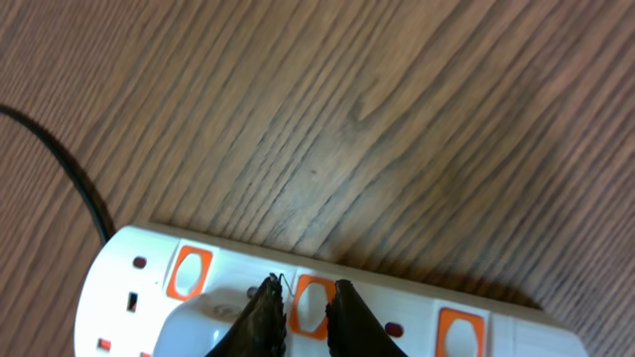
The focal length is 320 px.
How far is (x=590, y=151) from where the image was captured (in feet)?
0.42

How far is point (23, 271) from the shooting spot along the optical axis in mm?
185

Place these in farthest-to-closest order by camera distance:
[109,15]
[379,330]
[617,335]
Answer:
[109,15]
[617,335]
[379,330]

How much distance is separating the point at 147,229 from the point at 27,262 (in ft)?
0.32

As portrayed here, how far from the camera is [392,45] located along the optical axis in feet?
0.48

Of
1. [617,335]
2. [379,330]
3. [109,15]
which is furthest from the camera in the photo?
[109,15]

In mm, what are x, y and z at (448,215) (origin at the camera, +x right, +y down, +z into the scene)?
(58, 17, 139)

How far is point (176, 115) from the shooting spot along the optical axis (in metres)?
0.17

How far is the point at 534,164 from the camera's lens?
0.436 feet

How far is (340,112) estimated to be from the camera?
0.492ft

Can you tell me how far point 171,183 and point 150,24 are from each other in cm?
8.8

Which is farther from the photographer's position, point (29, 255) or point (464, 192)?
point (29, 255)

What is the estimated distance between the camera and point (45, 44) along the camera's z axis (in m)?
0.19

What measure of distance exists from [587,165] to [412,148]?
69 mm

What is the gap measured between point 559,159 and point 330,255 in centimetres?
10.4

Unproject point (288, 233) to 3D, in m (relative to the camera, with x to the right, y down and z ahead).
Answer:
(-0.013, 0.027, 0.153)

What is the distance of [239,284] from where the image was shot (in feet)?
0.43

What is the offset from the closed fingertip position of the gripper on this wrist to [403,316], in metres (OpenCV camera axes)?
(0.033, 0.017, 0.025)

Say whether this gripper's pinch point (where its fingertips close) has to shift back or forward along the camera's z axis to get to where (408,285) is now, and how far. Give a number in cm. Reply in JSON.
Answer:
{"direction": "forward", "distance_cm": 3.6}

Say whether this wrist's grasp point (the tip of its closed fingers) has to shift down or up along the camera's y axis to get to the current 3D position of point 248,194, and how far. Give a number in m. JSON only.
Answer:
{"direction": "up", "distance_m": 0.026}

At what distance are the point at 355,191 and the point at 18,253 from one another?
0.652ft

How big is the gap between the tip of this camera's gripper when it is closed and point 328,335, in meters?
0.03

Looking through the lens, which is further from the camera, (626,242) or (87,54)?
(87,54)

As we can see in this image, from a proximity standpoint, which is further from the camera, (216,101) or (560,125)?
(216,101)

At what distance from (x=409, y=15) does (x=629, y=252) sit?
0.434 feet

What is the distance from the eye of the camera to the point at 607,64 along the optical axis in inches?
5.12

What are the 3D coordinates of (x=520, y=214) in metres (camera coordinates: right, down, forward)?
(0.086, 0.016, 0.133)
